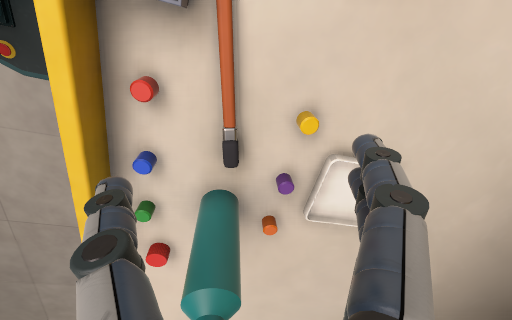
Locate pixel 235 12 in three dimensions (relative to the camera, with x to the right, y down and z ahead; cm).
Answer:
(-1.9, -13.9, 21.4)

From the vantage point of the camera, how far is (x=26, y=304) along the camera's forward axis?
5.521 feet

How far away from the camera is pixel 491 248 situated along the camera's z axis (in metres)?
0.444

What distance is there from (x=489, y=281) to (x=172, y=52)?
0.769m

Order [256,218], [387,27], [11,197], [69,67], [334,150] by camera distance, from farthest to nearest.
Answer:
[11,197] → [256,218] → [334,150] → [387,27] → [69,67]

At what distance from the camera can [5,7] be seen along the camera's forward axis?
23.98 inches

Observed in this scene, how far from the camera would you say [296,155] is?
300 millimetres

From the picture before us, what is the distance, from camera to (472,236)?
0.420 metres

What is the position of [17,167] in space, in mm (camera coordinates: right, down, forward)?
(-1176, 37, 1119)

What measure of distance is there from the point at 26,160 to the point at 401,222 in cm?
155.7

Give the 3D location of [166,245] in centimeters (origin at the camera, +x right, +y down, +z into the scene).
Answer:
(-14.4, 13.7, 36.4)

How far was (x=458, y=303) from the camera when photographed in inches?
21.68

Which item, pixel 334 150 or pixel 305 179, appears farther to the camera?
pixel 305 179

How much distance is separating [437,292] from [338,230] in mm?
355

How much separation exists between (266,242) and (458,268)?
1.382 ft

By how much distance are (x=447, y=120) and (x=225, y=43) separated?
0.291 meters

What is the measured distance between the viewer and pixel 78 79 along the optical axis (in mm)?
197

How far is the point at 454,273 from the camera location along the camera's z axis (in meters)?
0.480

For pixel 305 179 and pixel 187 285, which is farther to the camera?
pixel 305 179

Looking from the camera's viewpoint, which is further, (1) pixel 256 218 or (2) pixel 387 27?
(1) pixel 256 218

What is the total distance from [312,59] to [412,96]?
13.4 cm

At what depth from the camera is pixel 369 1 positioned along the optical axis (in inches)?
8.60

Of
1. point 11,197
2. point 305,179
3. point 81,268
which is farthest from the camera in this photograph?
point 11,197
